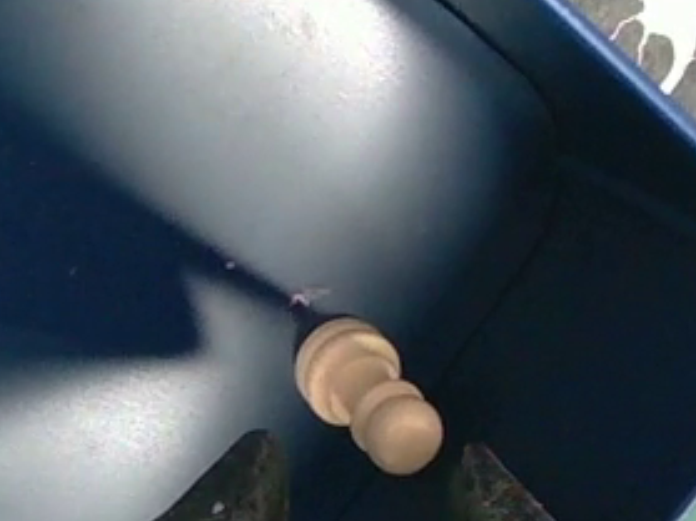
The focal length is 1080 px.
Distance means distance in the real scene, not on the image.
Measured point to point, point [130, 243] and point [570, 218] are 0.065m apart.
Measured point to point, point [550, 130] and point [367, 173] are 0.029m apart.
Measured point to point, point [230, 502] and point [268, 133] are 0.058m apart.
